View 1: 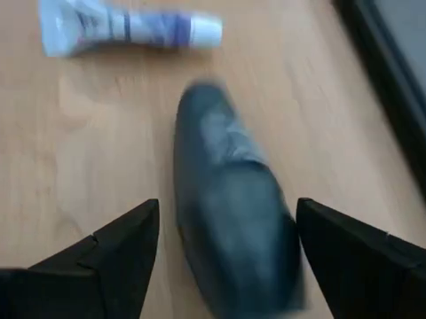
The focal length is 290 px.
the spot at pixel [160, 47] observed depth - 0.175 m
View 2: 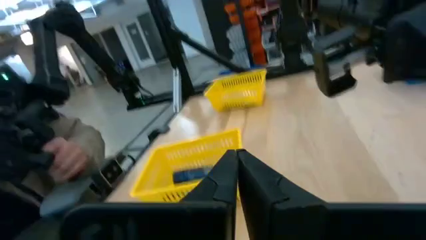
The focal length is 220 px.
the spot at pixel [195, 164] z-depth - 0.369 m
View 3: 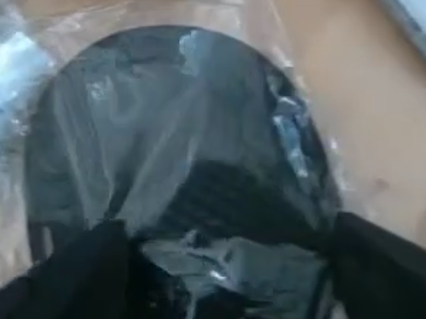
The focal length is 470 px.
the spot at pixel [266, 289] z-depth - 0.099 m
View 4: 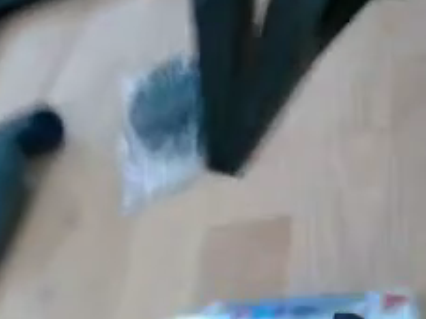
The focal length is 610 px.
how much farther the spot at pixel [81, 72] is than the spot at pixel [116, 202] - 0.117 m
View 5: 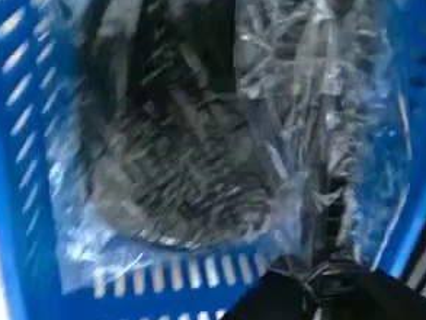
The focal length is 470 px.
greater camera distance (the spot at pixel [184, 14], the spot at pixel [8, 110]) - The spot at pixel [184, 14]
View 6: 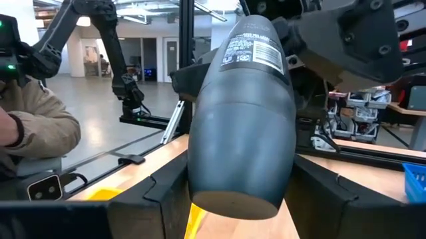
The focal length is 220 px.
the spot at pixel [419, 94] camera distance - 1.606 m
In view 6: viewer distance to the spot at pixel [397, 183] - 0.444 m
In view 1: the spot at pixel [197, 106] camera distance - 0.130 m
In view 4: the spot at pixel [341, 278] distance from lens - 0.259 m
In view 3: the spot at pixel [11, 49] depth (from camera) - 0.136 m
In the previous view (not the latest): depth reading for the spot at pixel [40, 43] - 0.114 m
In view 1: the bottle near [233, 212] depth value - 0.100 m
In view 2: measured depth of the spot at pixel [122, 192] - 0.390 m
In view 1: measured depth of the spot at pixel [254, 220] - 0.100 m
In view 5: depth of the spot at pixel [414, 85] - 0.124 m
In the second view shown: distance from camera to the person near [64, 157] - 0.355 m
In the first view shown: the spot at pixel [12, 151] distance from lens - 0.126 m
